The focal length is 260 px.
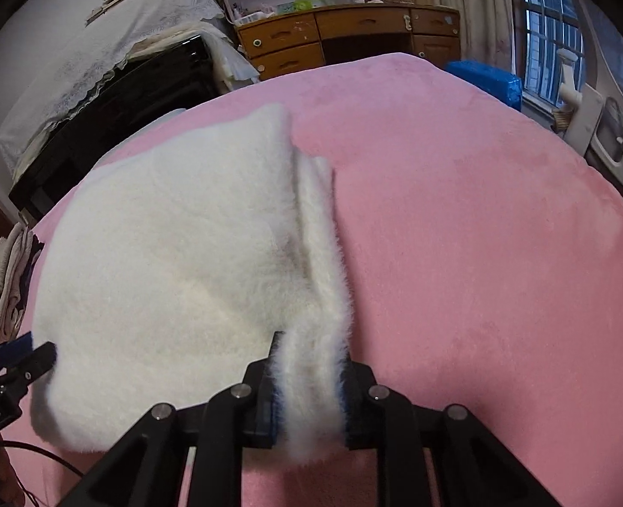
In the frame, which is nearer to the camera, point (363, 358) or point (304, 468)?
point (304, 468)

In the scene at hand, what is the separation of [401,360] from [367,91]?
39.5 centimetres

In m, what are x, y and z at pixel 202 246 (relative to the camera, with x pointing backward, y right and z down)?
(-0.135, -0.060, -0.004)

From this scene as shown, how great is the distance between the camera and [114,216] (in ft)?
0.566

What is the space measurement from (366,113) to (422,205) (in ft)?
0.605

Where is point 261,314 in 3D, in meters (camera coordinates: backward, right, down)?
(-0.112, -0.022, 0.027)

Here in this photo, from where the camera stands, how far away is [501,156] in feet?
0.702

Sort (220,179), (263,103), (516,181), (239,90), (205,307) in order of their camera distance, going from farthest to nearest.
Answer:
(239,90) → (263,103) → (516,181) → (220,179) → (205,307)

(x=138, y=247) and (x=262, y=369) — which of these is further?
(x=138, y=247)

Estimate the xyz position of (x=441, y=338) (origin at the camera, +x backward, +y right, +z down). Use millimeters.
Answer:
(-130, 74, 47)

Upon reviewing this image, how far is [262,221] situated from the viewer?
0.451 ft

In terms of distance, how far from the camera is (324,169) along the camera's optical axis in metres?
0.233

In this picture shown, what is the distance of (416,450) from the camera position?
0.048m

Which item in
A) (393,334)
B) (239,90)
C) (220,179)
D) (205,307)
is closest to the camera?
(205,307)

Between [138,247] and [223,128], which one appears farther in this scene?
[223,128]

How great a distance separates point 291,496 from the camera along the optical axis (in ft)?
0.294

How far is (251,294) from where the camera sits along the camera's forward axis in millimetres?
116

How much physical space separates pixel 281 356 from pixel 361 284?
8.3 cm

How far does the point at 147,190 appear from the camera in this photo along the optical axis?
18.1cm

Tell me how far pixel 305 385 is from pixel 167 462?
55 mm

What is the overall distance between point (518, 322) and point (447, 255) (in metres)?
0.067

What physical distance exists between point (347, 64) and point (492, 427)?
2.231 feet

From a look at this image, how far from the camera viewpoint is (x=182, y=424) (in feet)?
0.202
